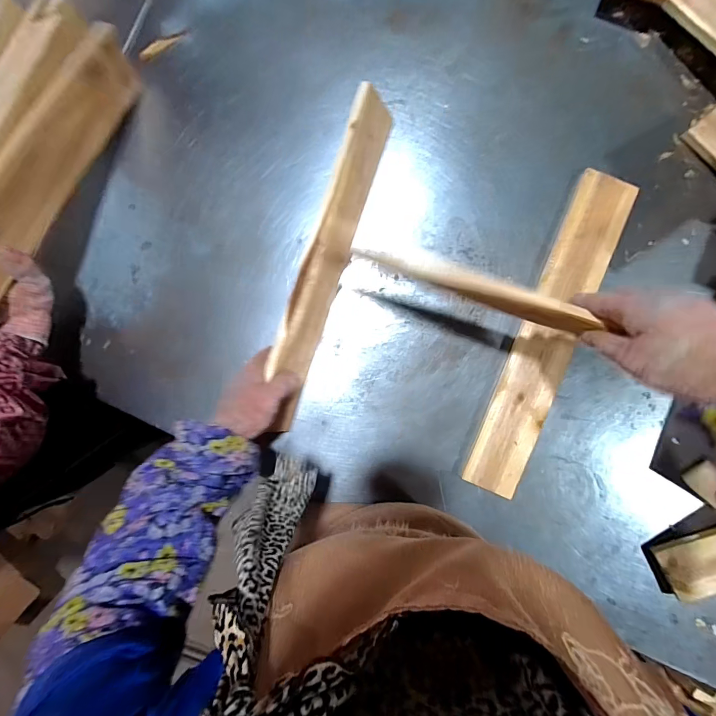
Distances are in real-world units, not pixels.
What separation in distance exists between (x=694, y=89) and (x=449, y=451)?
0.63 metres

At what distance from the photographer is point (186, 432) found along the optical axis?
43.7 centimetres

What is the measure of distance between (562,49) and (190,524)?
79.3cm

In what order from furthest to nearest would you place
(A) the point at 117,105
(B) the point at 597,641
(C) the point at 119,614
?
(A) the point at 117,105 → (C) the point at 119,614 → (B) the point at 597,641

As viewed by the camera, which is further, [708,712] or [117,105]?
[708,712]

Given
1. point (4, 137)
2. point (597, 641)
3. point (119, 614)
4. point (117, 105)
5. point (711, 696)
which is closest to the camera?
point (597, 641)

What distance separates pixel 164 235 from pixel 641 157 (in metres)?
0.71

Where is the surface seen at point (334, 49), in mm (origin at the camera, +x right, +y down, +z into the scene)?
(-34, -450, 557)

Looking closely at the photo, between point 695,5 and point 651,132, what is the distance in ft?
0.48

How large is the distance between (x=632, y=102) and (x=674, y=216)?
7.03 inches

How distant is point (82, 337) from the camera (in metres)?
0.57

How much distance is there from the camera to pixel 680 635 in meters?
0.56

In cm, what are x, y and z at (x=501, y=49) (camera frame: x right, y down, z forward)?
(20.9, -45.1, 55.8)

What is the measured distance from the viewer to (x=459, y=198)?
56.8 cm

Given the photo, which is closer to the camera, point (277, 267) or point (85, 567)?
point (85, 567)

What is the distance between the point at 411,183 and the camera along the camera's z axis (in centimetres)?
56.7

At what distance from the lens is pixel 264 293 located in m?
0.57

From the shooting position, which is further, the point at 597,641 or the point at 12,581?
the point at 12,581

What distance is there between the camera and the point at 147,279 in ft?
1.88

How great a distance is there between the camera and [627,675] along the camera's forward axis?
0.20 m

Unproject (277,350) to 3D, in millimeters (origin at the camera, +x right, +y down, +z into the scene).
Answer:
(-106, -10, 503)

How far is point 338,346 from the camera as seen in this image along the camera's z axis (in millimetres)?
576

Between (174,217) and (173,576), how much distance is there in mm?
475
